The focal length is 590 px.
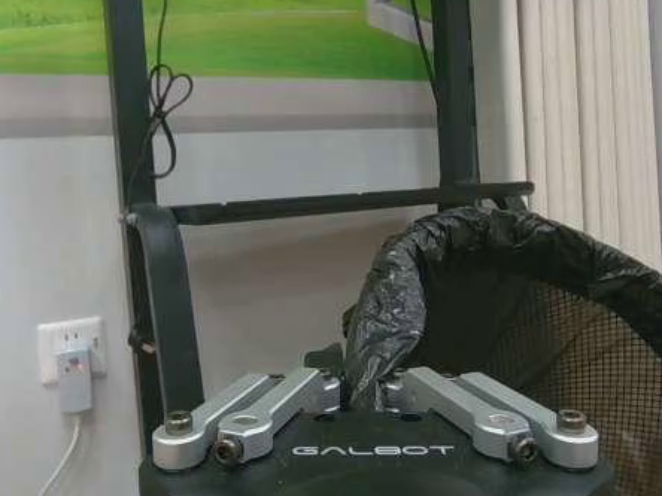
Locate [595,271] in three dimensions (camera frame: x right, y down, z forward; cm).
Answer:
(12.9, 1.2, 28.7)

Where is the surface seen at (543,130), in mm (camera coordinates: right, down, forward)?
(365, -203, 1007)

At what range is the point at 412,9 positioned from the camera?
3.428 ft

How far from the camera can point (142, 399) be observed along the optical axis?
74.1 centimetres

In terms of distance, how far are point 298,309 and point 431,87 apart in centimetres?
47.3

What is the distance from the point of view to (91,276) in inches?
32.87

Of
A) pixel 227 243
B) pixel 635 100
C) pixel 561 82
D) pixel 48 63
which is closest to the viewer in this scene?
pixel 48 63

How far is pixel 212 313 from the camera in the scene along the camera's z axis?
0.918 m

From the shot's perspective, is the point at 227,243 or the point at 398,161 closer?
the point at 227,243

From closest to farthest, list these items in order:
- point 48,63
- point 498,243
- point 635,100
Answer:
point 498,243, point 48,63, point 635,100

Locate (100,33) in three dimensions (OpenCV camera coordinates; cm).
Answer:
(-32.6, -30.4, 81.3)

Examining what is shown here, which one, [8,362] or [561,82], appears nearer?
[8,362]

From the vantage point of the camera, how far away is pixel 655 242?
3.773 ft

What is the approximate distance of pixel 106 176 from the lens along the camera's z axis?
2.734ft

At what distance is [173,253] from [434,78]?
56.5 centimetres

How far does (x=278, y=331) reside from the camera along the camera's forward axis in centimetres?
97.1

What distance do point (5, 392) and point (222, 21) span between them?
62.1cm

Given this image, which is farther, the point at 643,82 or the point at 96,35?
the point at 643,82

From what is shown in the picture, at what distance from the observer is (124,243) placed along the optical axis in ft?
2.405

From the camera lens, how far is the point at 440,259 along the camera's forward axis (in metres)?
0.262

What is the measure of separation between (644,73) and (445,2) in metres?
0.457

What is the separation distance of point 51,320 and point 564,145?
878 millimetres

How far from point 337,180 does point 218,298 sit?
0.282 meters
